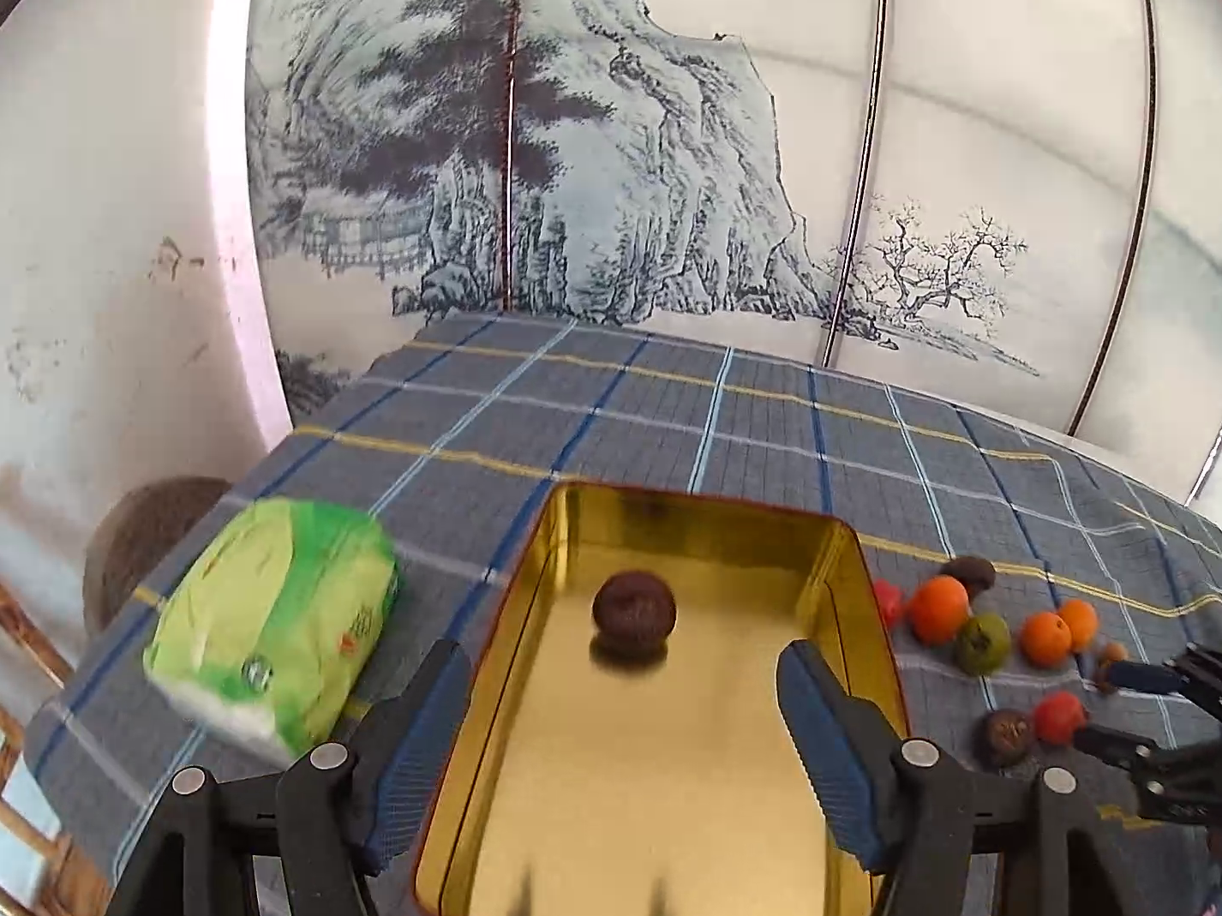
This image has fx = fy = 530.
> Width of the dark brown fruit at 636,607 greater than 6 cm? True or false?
False
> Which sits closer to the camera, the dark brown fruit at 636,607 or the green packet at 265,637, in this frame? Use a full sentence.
When the dark brown fruit at 636,607 and the green packet at 265,637 are compared by distance to the camera, the closer is the green packet.
